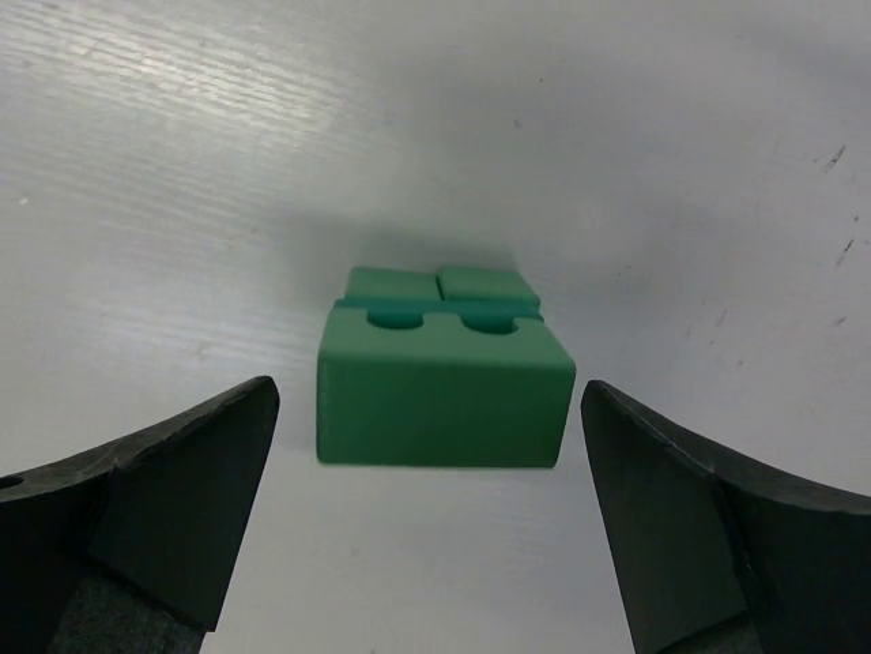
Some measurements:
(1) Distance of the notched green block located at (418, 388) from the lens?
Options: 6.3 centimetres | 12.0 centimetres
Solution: 12.0 centimetres
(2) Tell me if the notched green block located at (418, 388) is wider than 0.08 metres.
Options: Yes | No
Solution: No
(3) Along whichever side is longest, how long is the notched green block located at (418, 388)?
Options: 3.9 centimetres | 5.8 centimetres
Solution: 5.8 centimetres
